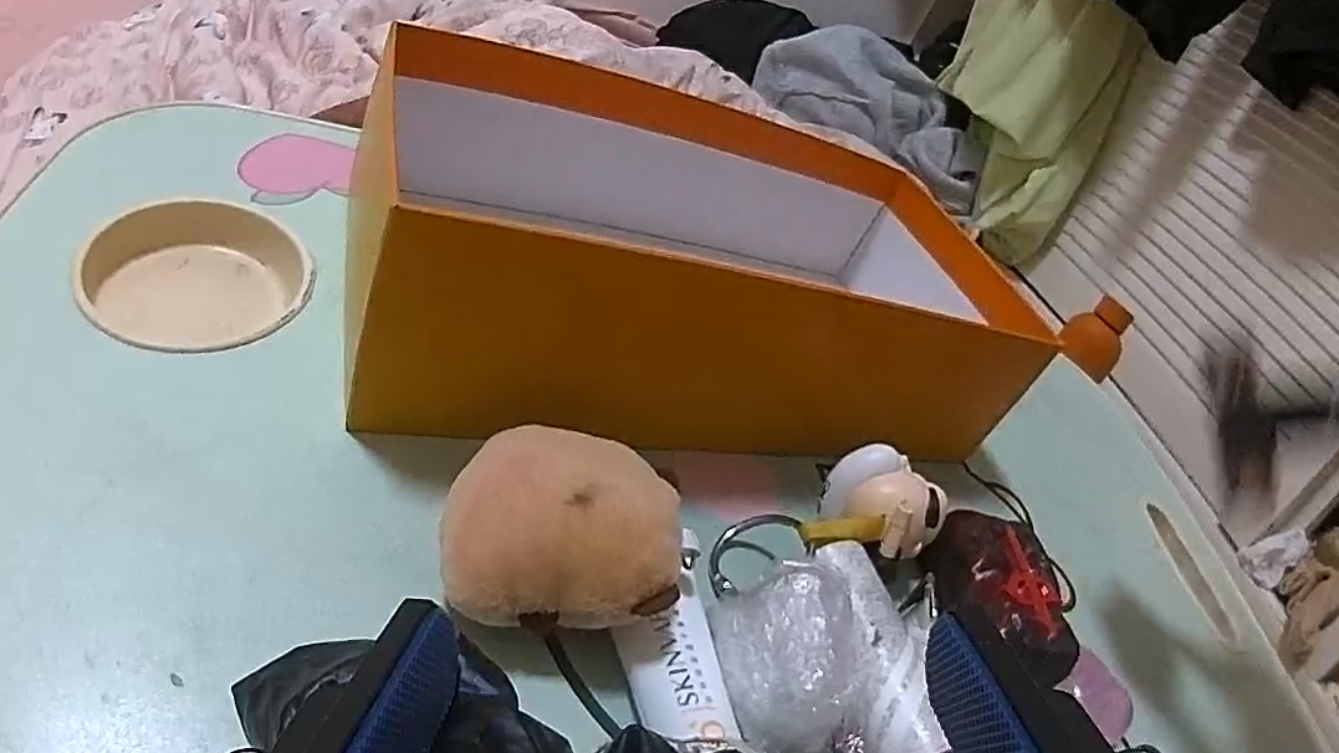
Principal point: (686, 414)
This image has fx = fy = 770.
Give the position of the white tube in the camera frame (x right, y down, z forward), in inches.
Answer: (0.0, 2.2, 6.2)
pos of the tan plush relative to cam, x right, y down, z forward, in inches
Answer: (-0.9, 1.0, 5.9)
